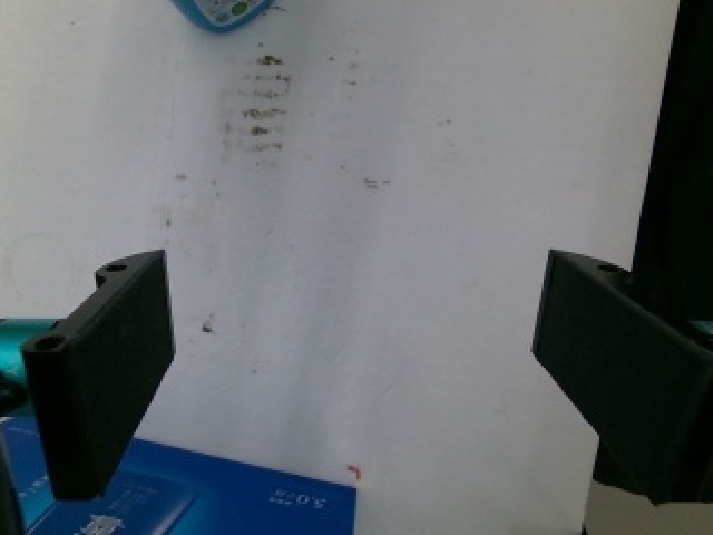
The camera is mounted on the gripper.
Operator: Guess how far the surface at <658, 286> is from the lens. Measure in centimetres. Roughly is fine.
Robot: 33
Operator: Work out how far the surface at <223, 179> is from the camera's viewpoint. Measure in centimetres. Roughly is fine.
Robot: 31
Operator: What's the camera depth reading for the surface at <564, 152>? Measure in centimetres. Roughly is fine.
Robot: 31
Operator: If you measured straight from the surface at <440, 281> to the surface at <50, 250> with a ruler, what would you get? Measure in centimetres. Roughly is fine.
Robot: 27
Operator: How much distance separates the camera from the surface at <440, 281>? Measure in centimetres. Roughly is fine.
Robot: 31
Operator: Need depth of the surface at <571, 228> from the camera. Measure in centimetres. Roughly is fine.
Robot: 31
